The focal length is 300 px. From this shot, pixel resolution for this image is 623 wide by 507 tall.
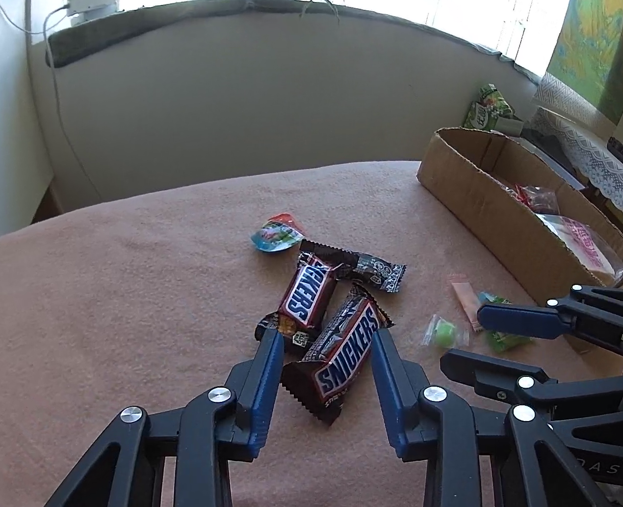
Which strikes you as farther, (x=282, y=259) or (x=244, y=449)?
(x=282, y=259)

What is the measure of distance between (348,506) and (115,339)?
16.4 centimetres

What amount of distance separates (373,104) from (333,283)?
67.1 centimetres

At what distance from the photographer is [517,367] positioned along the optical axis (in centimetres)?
10.4

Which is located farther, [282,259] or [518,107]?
[518,107]

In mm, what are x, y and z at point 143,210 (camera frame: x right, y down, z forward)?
(-150, -38, 237)

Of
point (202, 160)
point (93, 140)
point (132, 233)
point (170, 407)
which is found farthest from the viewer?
point (202, 160)

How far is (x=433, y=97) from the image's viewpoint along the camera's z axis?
0.743m

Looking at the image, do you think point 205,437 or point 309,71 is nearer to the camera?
point 205,437

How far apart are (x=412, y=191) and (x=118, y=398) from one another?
309 mm

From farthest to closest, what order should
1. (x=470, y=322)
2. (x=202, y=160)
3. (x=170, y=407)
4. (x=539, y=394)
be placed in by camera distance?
(x=202, y=160)
(x=470, y=322)
(x=170, y=407)
(x=539, y=394)

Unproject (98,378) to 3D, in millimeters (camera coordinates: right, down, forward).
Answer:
(-129, 73, 136)

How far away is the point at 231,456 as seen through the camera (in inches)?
2.59

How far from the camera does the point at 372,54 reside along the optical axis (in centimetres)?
59.8

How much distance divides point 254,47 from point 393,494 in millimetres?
683

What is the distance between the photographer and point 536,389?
8.6 cm

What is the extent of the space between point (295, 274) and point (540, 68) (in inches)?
49.27

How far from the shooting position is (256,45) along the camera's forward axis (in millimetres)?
501

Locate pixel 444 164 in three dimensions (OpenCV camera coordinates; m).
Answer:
(0.127, -0.086, 0.262)

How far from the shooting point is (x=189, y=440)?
59mm

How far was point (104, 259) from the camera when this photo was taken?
19.6 cm

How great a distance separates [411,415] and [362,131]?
784 mm

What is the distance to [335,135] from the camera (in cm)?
73.2
